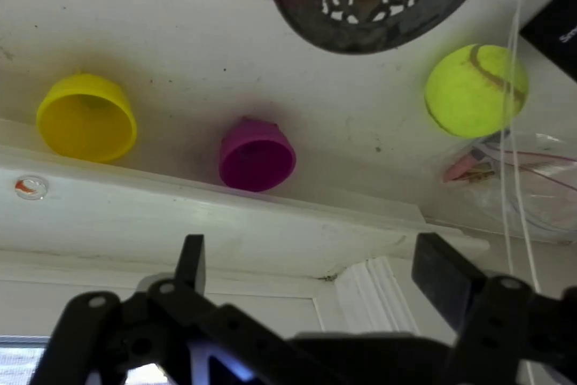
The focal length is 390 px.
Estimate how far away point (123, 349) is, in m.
0.111
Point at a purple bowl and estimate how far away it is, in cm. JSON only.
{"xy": [257, 154], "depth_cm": 32.2}
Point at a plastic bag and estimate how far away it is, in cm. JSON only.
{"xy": [534, 182], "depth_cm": 33.6}
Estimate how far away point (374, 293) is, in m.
0.342
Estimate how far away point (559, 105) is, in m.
0.343
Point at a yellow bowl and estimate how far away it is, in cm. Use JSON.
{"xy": [86, 117], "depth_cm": 26.7}
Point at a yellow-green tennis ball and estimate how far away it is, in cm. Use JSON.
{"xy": [478, 99], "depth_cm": 25.2}
